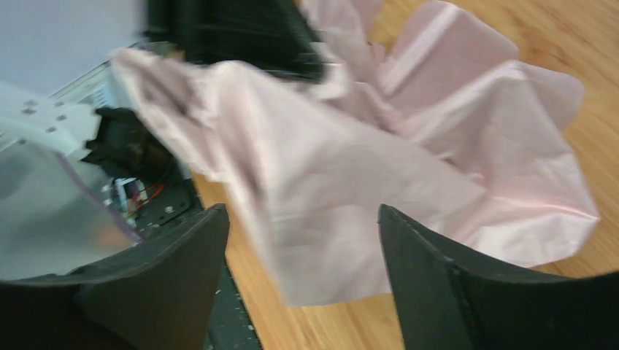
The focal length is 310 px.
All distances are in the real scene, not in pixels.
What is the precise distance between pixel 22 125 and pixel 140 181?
0.213m

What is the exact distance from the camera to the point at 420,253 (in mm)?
98

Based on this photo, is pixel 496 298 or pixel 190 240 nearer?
pixel 496 298

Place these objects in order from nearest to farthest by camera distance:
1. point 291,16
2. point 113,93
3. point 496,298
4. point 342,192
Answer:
point 496,298 → point 291,16 → point 342,192 → point 113,93

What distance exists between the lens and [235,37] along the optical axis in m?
0.175

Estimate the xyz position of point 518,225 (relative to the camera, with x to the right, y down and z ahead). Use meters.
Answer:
(0.158, 0.039, 0.231)

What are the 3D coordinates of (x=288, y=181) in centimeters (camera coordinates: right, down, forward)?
(-1.0, 0.5, 17.7)

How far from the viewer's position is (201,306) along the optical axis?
114 mm

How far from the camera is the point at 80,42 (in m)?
0.613

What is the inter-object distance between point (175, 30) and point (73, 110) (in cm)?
31.0

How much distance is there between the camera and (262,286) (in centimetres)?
44.1

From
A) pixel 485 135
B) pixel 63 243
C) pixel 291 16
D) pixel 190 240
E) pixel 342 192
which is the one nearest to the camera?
pixel 190 240

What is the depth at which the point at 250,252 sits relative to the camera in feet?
1.511

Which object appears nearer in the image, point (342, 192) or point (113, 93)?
point (342, 192)

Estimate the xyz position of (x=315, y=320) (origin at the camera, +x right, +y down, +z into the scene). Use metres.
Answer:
(0.012, 0.194, 0.411)

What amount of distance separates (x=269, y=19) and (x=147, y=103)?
125 millimetres

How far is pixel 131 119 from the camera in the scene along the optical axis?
0.432 meters

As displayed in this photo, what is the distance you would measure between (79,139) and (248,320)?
0.318 metres

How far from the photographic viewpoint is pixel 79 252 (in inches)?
20.68

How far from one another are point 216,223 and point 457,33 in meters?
0.269

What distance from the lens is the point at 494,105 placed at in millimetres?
205

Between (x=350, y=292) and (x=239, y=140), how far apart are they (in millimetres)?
130
